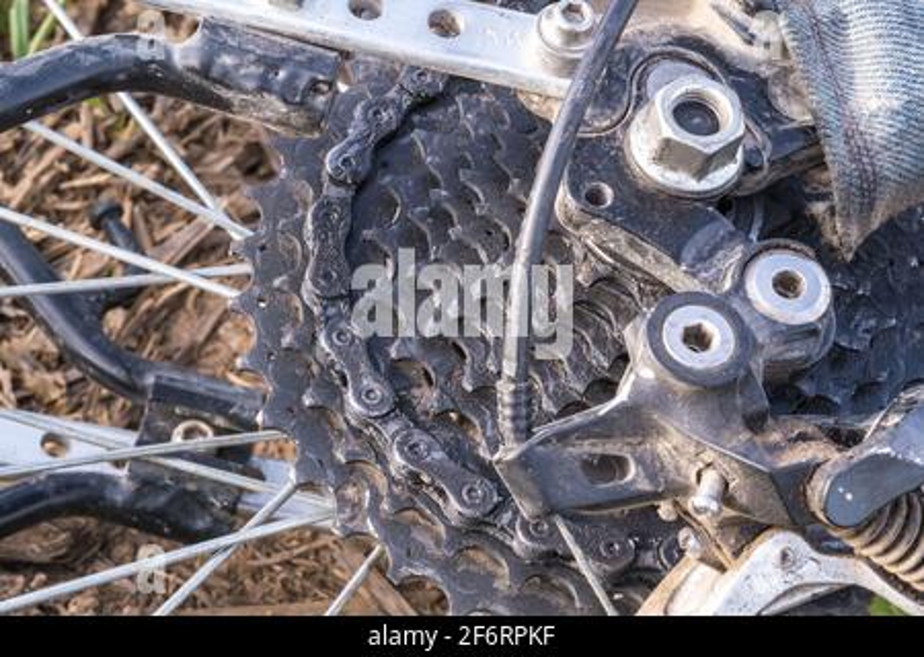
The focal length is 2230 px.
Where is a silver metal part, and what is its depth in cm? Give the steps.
Location: (690, 138)
Opposite edges: (674, 194), (705, 76)
Apparent size = sqrt((705 - 674)**2 + (194 - 76)**2) = 122 px
Physical size ~ 2.2 cm
Distance = focal length * physical size / apparent size = 2230 * 2.2 / 122 = 40.2 cm
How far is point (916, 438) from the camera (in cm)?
37.7
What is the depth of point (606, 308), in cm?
43.2
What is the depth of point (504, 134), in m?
0.45
